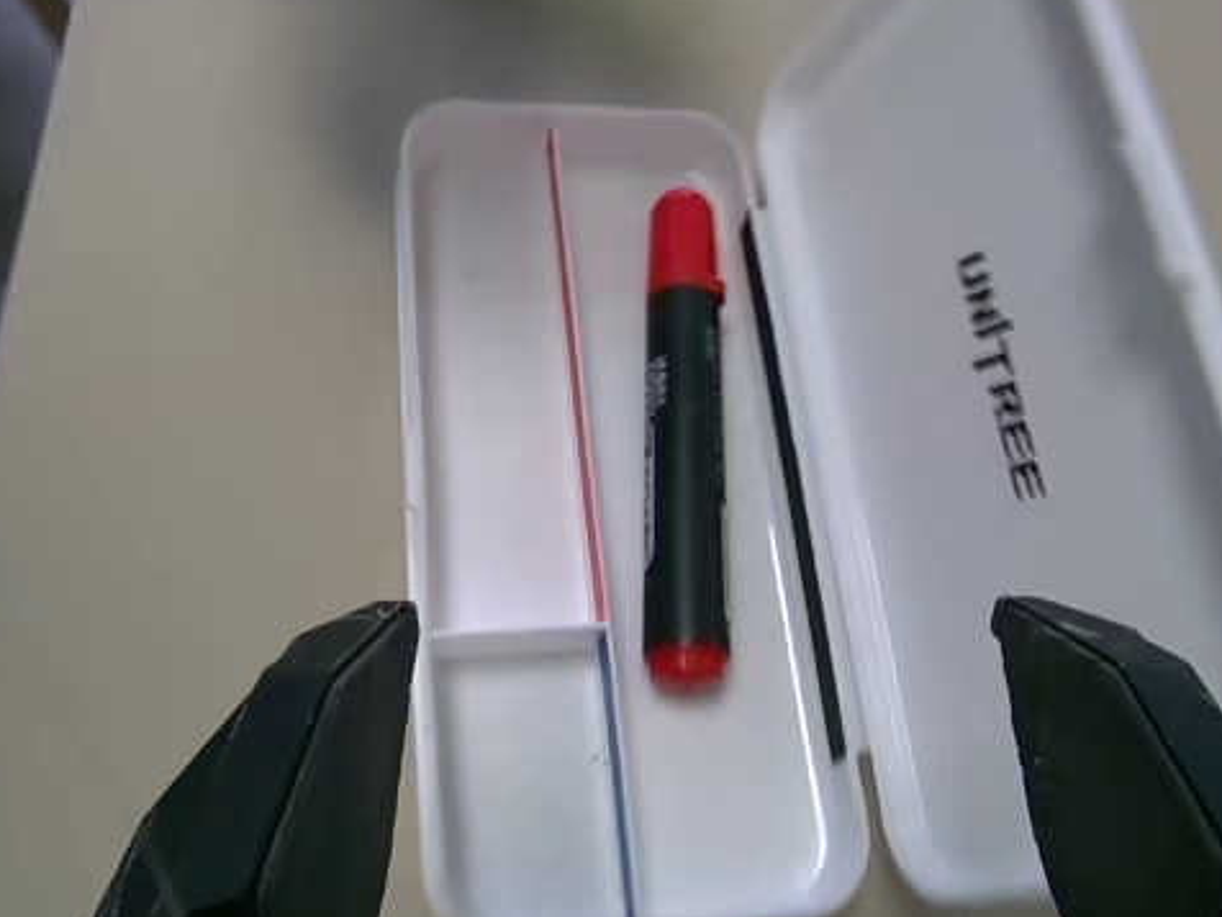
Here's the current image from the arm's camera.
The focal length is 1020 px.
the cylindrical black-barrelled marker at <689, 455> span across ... 0.7 inches
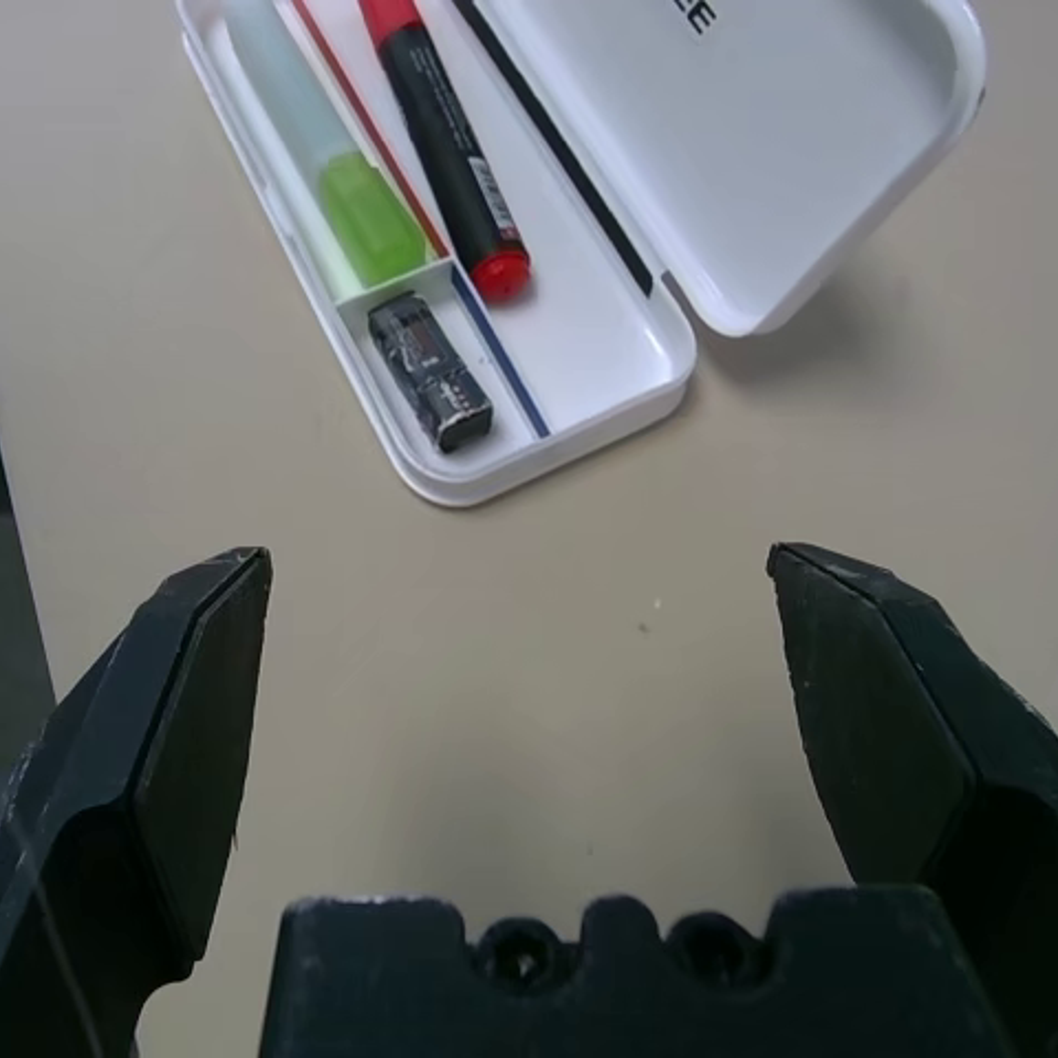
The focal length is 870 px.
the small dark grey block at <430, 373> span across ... 0.7 inches
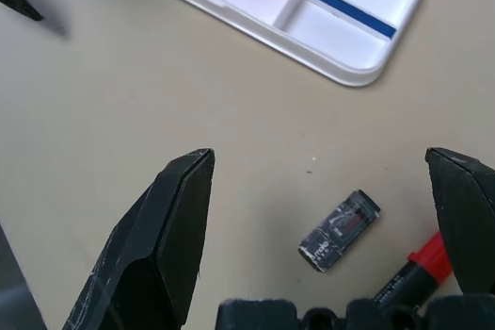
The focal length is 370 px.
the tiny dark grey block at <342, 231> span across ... 0.7 inches
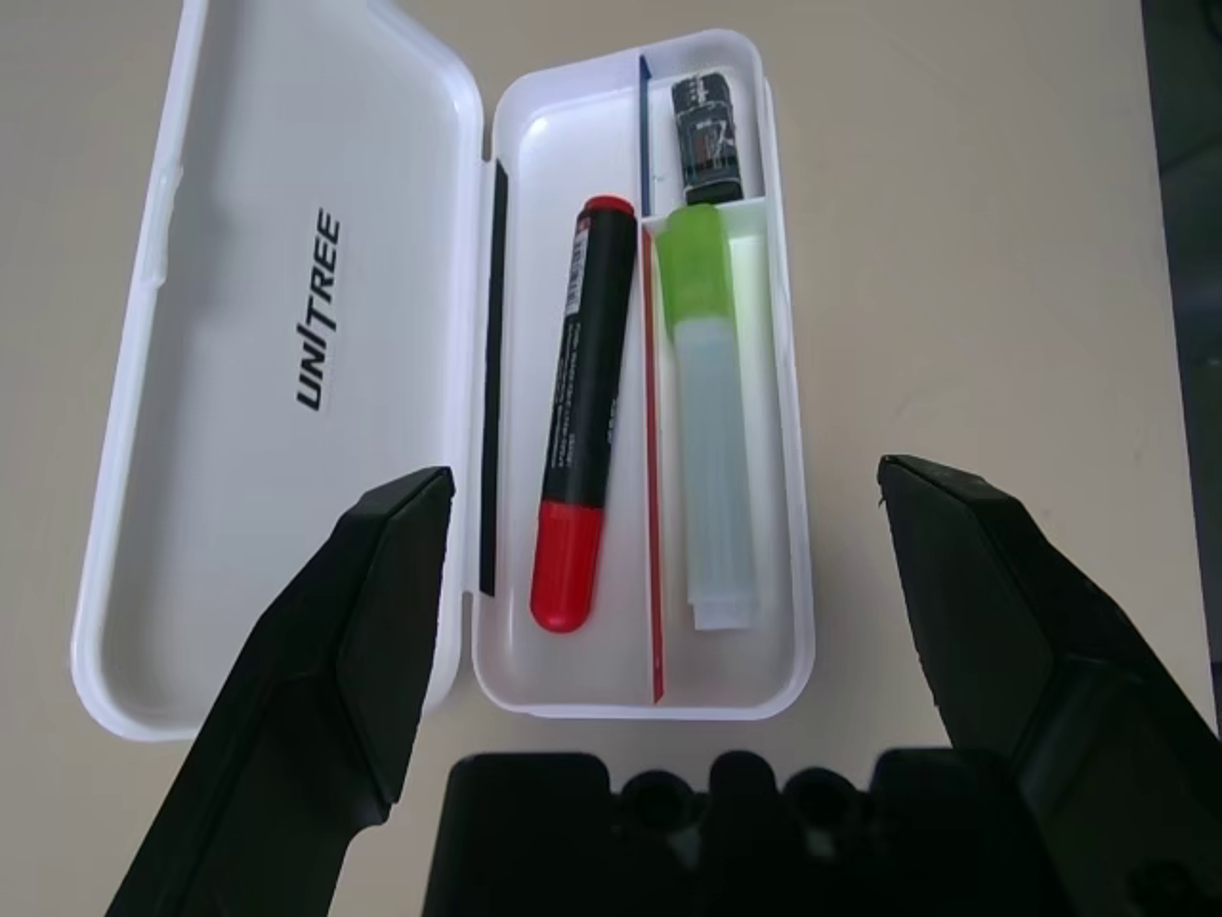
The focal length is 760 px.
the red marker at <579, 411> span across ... 0.7 inches
